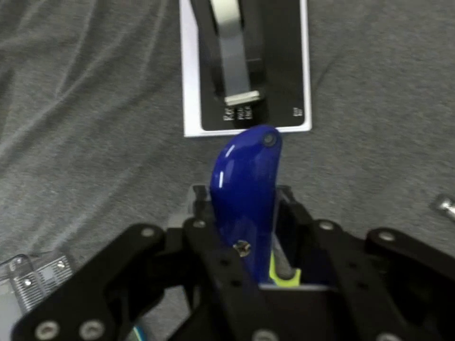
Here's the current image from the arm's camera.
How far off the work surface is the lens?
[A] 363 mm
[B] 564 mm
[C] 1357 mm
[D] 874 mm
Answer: A
